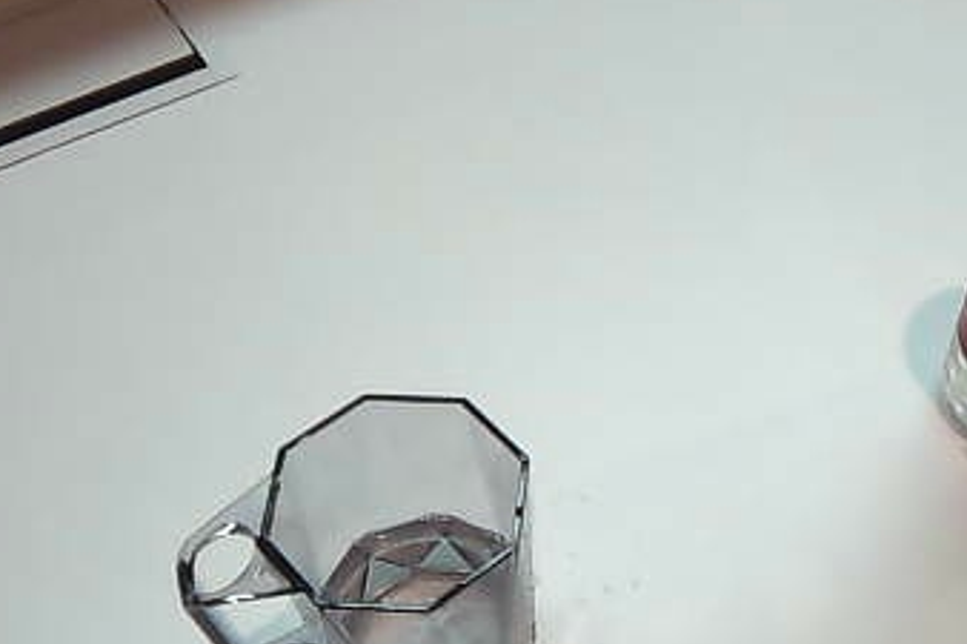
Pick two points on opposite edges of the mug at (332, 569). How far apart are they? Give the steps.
Actual span ≈ 10.4 cm
Edges: (178, 569), (527, 569)
Span in the image = 527 - 178 = 349 px
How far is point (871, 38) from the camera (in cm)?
65.5
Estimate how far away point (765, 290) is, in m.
0.563
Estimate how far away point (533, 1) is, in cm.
68.4
